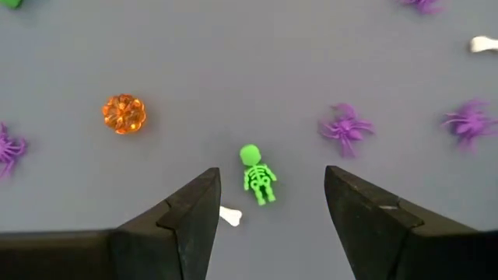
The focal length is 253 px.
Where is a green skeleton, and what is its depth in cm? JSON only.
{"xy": [257, 175], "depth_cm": 14.2}
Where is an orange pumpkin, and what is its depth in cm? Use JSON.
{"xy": [123, 114], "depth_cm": 14.5}
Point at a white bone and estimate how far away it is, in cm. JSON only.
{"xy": [229, 215], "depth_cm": 14.7}
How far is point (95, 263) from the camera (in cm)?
3.5
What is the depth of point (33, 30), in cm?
15.4
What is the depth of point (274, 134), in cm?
15.2
